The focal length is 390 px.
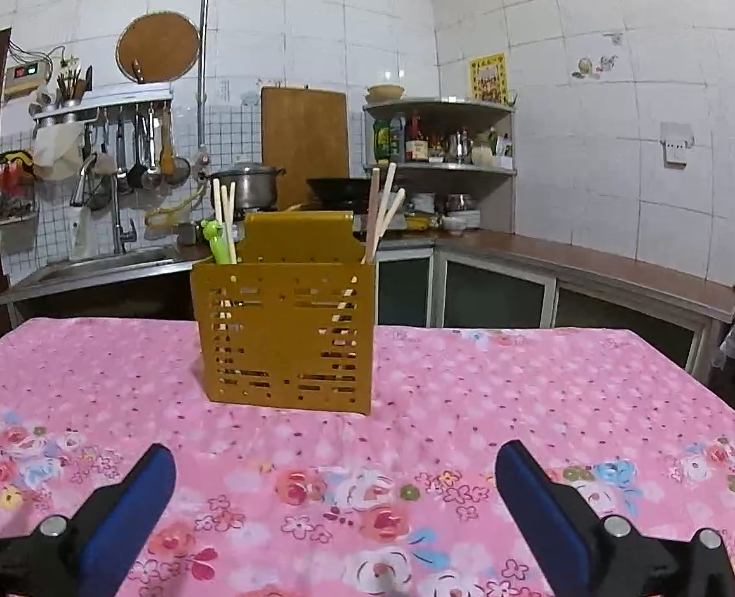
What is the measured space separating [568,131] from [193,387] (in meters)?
1.750

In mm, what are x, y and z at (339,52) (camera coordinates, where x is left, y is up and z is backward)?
(113, 1247, -1689)

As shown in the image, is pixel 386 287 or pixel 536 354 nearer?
pixel 536 354

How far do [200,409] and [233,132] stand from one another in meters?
1.526

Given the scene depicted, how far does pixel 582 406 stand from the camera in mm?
332

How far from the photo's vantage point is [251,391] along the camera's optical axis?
32.8 cm

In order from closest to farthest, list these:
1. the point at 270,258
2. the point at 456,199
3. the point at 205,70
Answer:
the point at 270,258
the point at 205,70
the point at 456,199

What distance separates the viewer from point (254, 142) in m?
1.585

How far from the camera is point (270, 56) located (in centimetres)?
151.9

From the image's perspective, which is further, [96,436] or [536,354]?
[536,354]

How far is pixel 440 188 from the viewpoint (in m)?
1.983

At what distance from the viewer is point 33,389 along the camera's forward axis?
30.5 cm

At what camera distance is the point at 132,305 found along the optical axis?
1.028m

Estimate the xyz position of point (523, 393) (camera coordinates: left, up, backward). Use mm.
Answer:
(-156, -91, -359)

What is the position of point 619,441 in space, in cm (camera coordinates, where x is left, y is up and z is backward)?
(-22.2, -11.7, -27.1)

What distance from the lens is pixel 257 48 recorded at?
1475mm

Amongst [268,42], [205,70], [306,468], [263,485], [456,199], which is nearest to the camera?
[263,485]

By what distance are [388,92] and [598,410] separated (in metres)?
1.786

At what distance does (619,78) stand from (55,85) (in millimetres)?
2255

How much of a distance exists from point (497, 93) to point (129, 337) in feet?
6.394

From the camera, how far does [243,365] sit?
0.322 metres

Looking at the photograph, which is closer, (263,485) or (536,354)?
(263,485)

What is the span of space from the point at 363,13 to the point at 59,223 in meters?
1.803
